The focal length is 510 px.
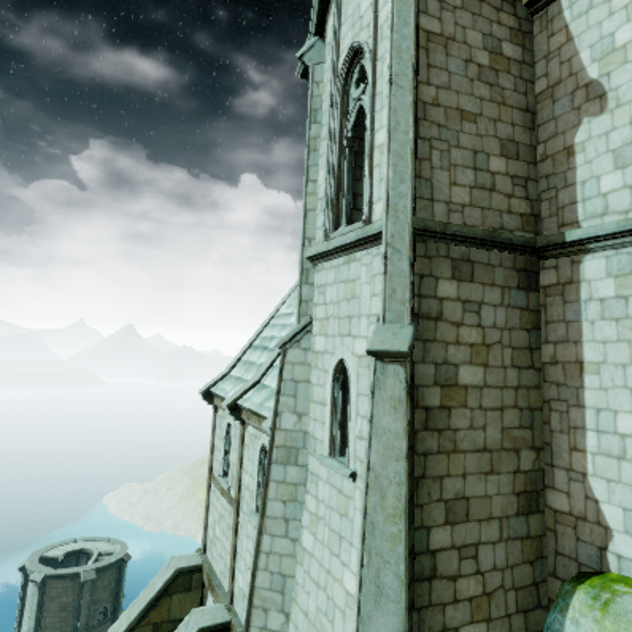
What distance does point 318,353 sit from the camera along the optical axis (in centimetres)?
1113

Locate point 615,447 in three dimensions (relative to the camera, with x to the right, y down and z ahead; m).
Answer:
(4.72, 2.03, 7.86)

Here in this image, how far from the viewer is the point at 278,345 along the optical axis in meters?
11.7

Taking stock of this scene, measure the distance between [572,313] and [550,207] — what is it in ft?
6.82

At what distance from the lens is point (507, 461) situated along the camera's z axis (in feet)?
29.0

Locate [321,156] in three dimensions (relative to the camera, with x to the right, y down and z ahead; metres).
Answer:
(0.16, -3.79, 11.62)

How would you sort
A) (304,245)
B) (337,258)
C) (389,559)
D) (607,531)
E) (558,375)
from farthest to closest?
(304,245) > (337,258) > (558,375) > (607,531) > (389,559)

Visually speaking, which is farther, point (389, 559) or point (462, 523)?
point (462, 523)

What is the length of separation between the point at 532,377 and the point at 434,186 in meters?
3.93

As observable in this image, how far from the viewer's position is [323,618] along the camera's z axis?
9890 mm

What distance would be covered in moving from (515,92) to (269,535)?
10472mm

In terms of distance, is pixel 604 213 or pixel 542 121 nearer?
pixel 604 213

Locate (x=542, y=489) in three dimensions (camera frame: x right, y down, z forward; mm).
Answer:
(4064, 3043, 9121)

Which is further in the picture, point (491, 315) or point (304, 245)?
point (304, 245)

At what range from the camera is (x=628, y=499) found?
25.2ft

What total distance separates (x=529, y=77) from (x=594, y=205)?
326 cm

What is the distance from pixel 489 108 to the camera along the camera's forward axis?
901 cm

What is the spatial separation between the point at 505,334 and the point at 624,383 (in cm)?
202

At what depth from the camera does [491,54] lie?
911 cm

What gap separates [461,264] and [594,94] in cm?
388

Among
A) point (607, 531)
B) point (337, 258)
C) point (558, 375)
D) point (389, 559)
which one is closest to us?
point (389, 559)

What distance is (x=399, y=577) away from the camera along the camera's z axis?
7388mm

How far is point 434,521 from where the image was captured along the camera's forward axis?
8.23 metres
